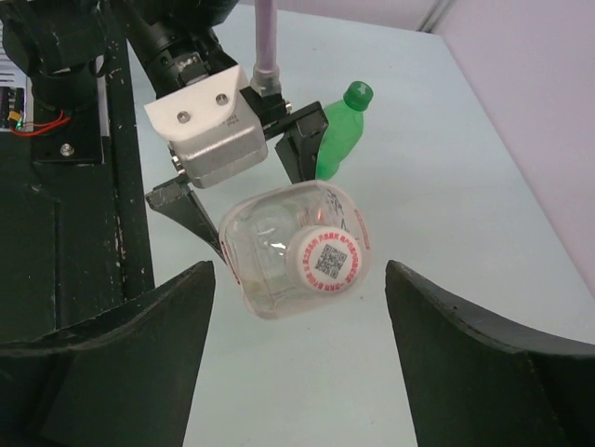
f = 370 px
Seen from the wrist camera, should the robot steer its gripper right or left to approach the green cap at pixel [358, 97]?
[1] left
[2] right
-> 2
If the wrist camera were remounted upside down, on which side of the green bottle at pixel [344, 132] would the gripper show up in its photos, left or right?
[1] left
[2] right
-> 2
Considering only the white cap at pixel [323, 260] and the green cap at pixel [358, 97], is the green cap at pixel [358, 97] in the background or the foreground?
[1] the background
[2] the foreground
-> 1
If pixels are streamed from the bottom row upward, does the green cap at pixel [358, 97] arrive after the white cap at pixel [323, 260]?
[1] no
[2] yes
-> 2
